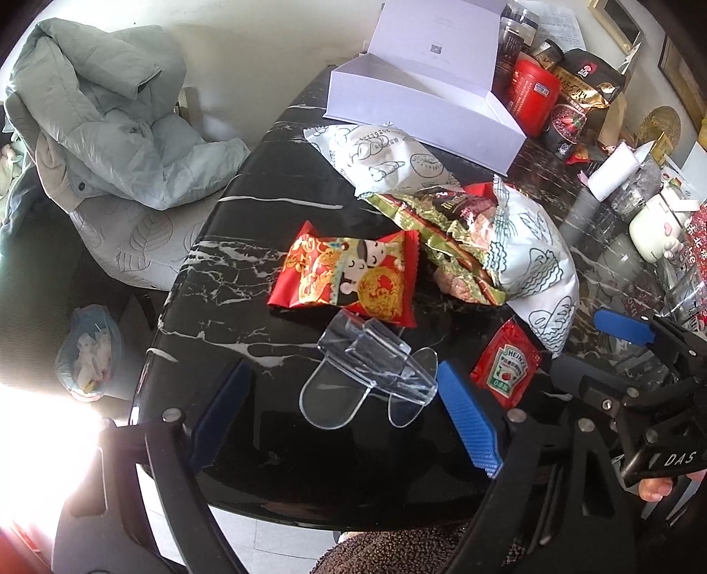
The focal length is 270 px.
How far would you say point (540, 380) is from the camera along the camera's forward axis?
0.441ft

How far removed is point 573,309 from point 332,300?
14.5cm

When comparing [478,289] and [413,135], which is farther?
[413,135]

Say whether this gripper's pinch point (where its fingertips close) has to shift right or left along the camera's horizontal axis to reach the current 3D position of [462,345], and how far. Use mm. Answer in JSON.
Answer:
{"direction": "right", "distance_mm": 67}

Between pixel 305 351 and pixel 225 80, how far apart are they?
810mm

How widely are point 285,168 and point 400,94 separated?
0.15 metres

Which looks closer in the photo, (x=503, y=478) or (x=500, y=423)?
(x=503, y=478)

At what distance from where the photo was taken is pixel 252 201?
18.1cm

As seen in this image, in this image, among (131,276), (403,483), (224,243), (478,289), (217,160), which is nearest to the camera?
(403,483)

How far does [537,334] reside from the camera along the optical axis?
5.53 inches

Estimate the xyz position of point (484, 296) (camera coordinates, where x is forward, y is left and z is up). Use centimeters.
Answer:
(12.8, -7.2, -0.7)

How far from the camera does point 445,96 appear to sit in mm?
372

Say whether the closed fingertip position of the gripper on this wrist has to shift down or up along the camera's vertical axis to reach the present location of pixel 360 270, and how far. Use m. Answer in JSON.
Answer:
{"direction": "up", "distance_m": 0.041}

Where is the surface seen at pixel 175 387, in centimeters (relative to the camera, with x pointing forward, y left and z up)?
(10.9, 8.5, -5.2)

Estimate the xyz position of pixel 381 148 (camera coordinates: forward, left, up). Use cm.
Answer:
(17.3, -2.5, 9.5)

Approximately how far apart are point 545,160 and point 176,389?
56.8 cm

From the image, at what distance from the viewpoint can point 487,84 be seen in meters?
0.33

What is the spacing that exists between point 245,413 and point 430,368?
0.310 feet

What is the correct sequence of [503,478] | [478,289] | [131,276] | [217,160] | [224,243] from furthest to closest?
[217,160] → [131,276] → [224,243] → [478,289] → [503,478]

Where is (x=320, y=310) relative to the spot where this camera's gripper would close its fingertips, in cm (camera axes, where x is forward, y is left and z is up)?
(1.3, 1.3, 2.0)

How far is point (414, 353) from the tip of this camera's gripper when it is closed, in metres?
0.04

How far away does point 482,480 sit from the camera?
101 mm

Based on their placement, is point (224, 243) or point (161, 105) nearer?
point (224, 243)

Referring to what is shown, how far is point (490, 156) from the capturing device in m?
0.25

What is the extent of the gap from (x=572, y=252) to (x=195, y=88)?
95.2cm

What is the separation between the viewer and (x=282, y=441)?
0.346 ft

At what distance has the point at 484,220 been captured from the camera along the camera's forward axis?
13.0 centimetres
